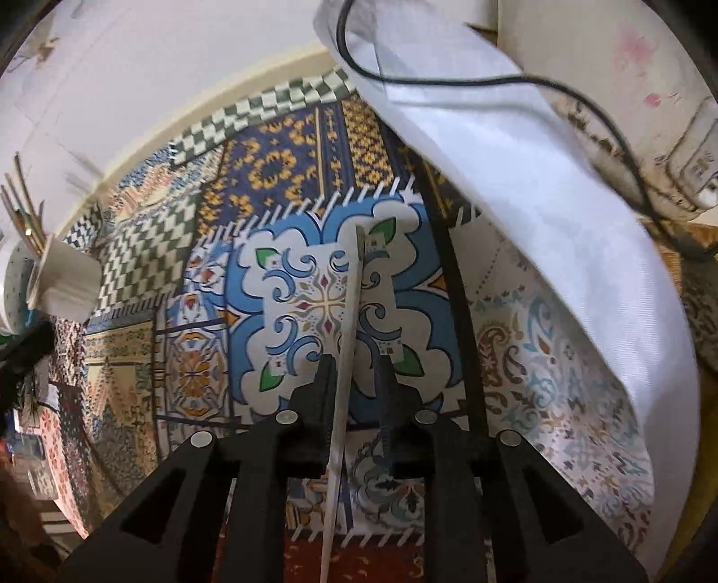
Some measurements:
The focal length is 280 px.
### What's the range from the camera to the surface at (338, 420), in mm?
130 mm

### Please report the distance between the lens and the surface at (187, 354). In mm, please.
165 mm

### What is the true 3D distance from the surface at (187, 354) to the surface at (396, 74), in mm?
248 mm

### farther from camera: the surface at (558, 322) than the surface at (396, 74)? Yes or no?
No

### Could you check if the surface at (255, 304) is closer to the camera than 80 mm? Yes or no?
No

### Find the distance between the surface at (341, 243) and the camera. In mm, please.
160 mm

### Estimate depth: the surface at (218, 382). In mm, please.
154 mm

